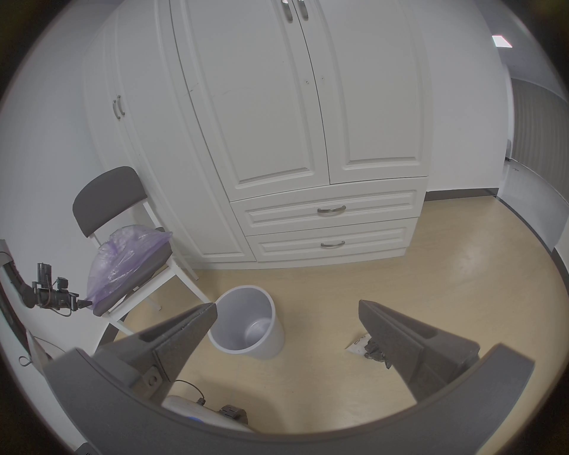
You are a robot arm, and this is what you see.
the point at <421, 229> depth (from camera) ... 80 cm
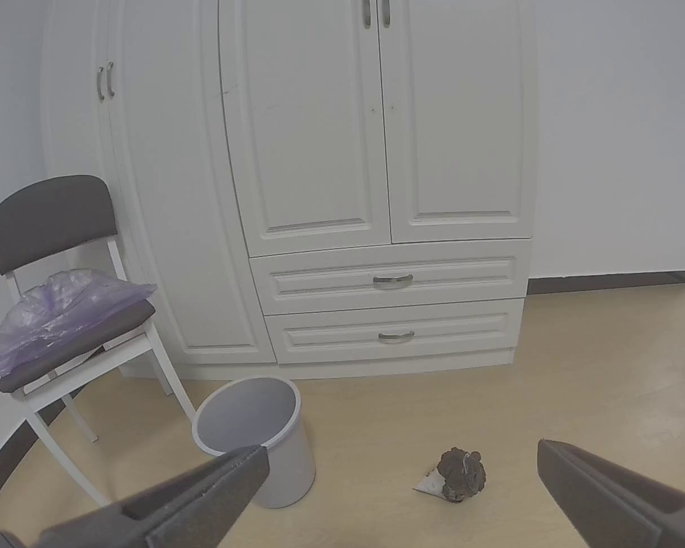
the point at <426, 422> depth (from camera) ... 71 cm
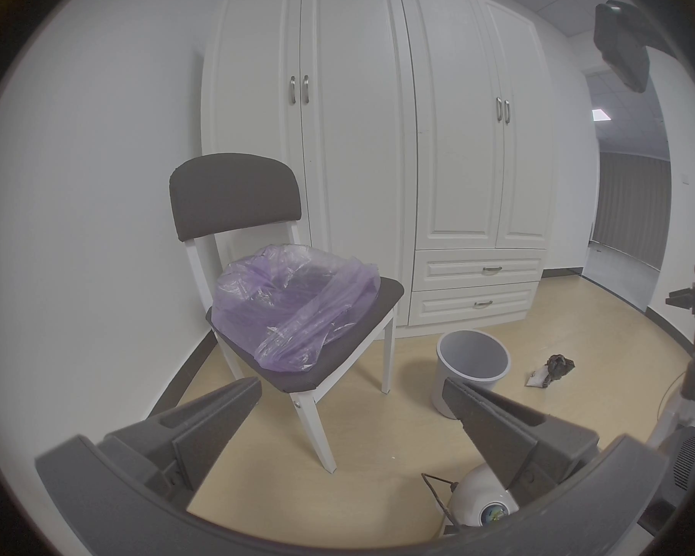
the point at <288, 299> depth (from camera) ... 41 cm
